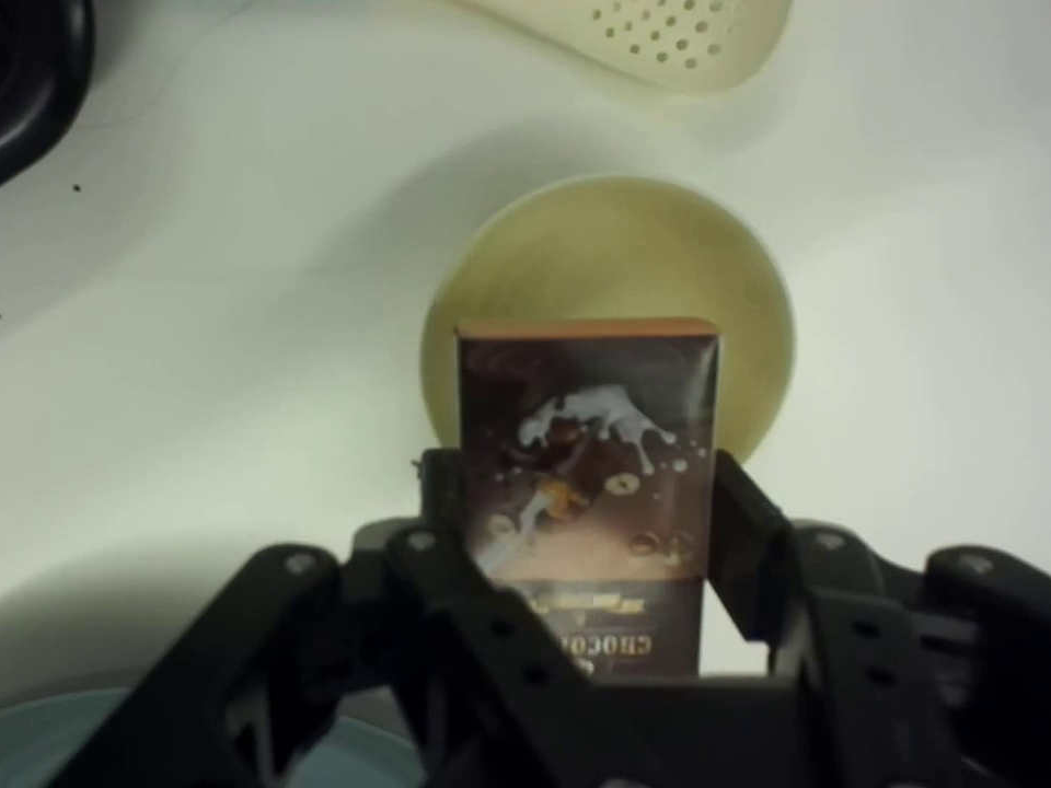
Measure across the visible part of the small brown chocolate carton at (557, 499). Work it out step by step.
Real size ≈ 4.4 cm
Edge pixels: (467, 501), (709, 498)
Size in pixels = √((709 − 467)² + (501 − 498)²) = 242 px
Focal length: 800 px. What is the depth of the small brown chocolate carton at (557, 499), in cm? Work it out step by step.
Distance = focal length × real size / size in pixels = 800 × 4.4 / 242 = 14.5 cm
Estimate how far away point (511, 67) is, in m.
0.19
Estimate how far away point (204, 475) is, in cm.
22.2
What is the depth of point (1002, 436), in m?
0.22
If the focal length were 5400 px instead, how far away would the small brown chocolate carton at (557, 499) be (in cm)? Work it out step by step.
Distance = focal length × real size / size in pixels = 5400 × 4.4 / 242 = 98.2 cm
